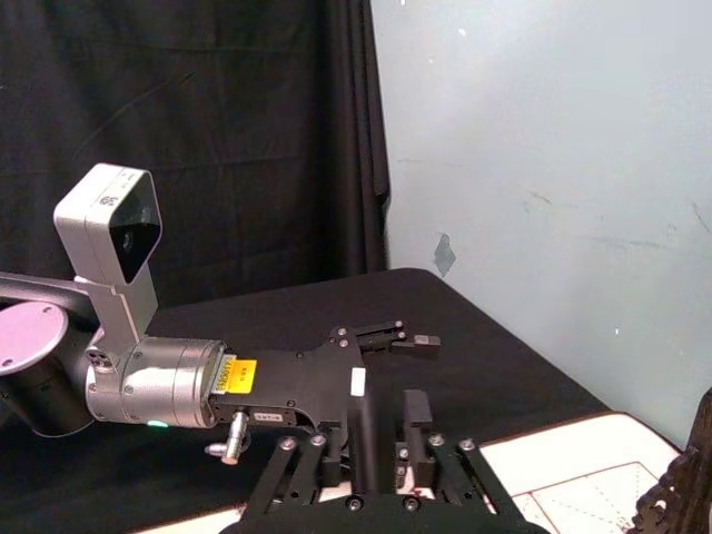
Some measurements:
Compute the depth of the spot at (x=463, y=20) in camera coordinates. In inches, please.
=> 22.0 in
Compute the depth of the spot at (x=53, y=195) in camera coordinates. In inches, please.
=> 29.4 in
Compute the depth of the spot at (x=512, y=439) in camera coordinates. In inches, please.
=> 15.4 in
Compute the depth of the spot at (x=387, y=183) in camera coordinates. In inches, please.
=> 35.5 in
Compute the depth of the spot at (x=506, y=177) in camera coordinates. In inches, please.
=> 21.0 in
Compute the depth of the spot at (x=196, y=68) in camera coordinates. In inches, please.
=> 30.6 in
Measure the straight-line distance from the spot at (x=617, y=186) to the spot at (x=196, y=68). In inches, please.
=> 27.8 in
Straight-line distance, the spot at (x=512, y=439) to the spot at (x=463, y=20) in inches?
=> 19.7 in
